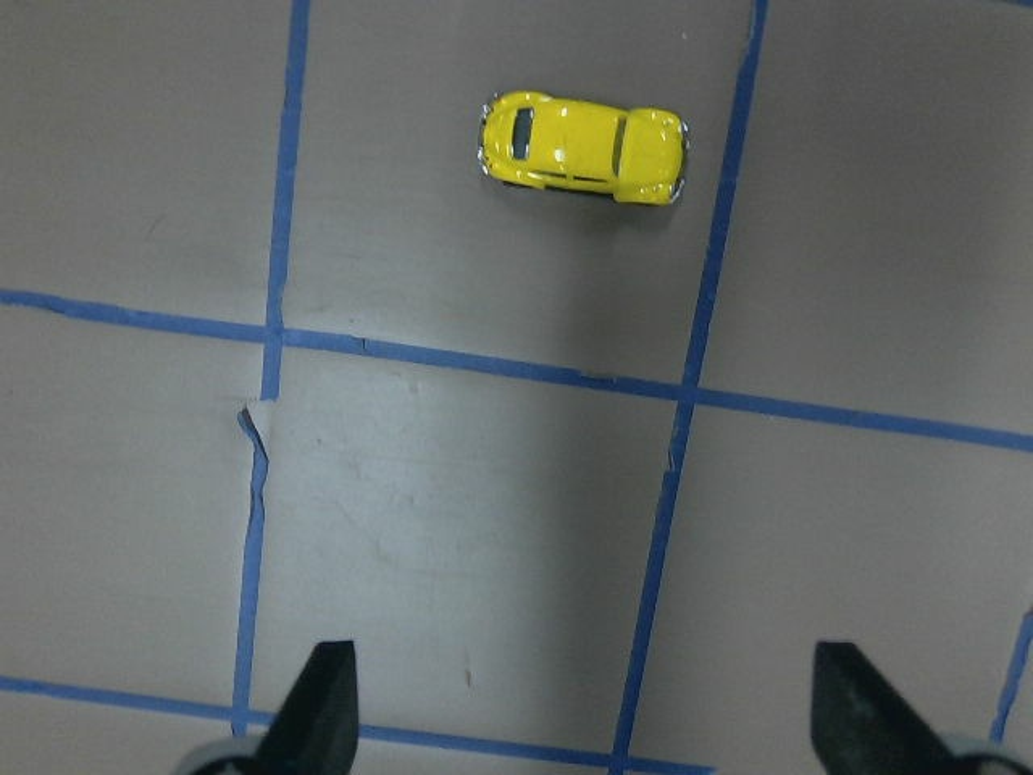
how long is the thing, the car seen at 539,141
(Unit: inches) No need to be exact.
around 4 in
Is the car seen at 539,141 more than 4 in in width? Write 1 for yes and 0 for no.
0
